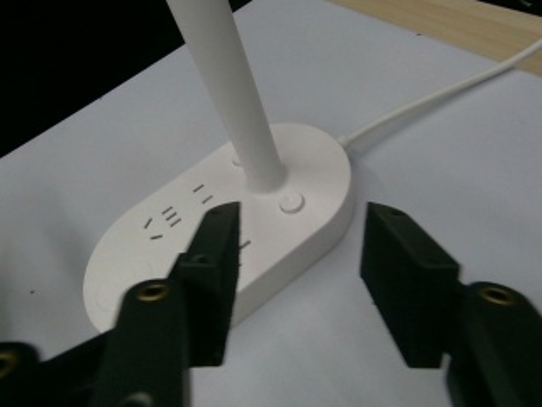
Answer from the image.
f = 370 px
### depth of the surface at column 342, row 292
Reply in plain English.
The range from the camera to the surface at column 342, row 292 is 8.2 in.

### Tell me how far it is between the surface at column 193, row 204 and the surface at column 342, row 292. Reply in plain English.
The vector from the surface at column 193, row 204 to the surface at column 342, row 292 has a length of 4.1 in.

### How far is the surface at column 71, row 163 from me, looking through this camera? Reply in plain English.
The scene depth at the surface at column 71, row 163 is 13.4 in.

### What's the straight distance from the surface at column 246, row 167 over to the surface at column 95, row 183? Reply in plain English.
The actual distance between the surface at column 246, row 167 and the surface at column 95, row 183 is close to 6.9 in.

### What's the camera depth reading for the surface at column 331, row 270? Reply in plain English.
The depth of the surface at column 331, row 270 is 8.6 in.

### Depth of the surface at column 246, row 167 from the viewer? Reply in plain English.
In camera coordinates, the surface at column 246, row 167 has a depth of 8.2 in.

